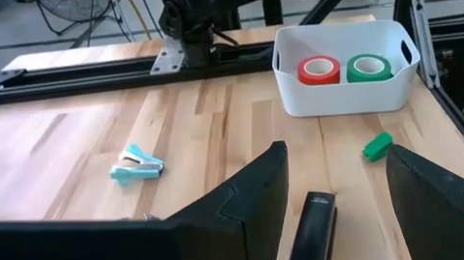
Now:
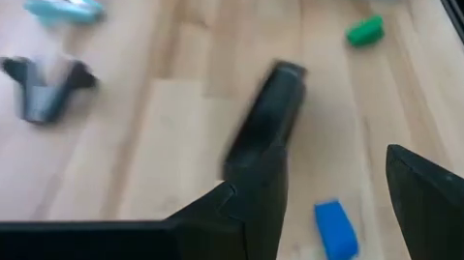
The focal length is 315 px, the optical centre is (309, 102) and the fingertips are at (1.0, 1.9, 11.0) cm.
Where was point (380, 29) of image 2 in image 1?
[390, 143]
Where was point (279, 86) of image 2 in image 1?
[315, 217]
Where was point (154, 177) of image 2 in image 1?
out of view
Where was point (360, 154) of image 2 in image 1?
out of view
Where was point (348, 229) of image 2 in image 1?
out of view
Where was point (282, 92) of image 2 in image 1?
[319, 220]
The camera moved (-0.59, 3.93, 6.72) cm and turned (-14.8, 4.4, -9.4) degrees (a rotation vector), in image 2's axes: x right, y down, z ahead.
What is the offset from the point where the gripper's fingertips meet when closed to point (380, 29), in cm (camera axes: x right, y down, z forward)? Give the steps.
In image 1: (390, 143)
Lens distortion: small
Corrected for the turn = (390, 143) rotated by (14.8, -4.4, 9.4) degrees = (363, 72)
Shift in y = 72 − 29 = 43 px
Pixels from centre = 72 − 102 = -30 px
Depth = (focal length × move down − pixels from centre × move ahead) ÷ shift = (315 × 3.93 − (-30) × 6.72) ÷ 43 = (1237.95 − (-201.6)) ÷ 43 = 1439.55 ÷ 43 = 33.5 cm
Right of the camera = (x − centre x) × depth ÷ focal length = (380 − 309) × 33.5 ÷ 315 = 7.6 cm
Down from the camera = (y − centre y) × depth ÷ focal length = (29 − 102) × 33.5 ÷ 315 = -7.8 cm
From the fingertips = (right, down, depth) − fingertips = (7.6, -7.8, 33.5) − (1.0, 1.9, 11.0) = (6.6, -9.7, 22.5) cm
Would the fingertips close on that exact spot? no
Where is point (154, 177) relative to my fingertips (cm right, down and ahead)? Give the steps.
In image 1: out of view, so can't triangulate
Estimated depth ≈ 22.2 cm
Right of the camera ≈ -11.1 cm
Down from the camera ≈ 5.3 cm
From the fingertips = (right, down, depth) − fingertips = (-11.1, 5.3, 22.2) − (1.0, 1.9, 11.0) = (-12.1, 3.4, 11.2) cm
Would the fingertips close on that exact spot? no
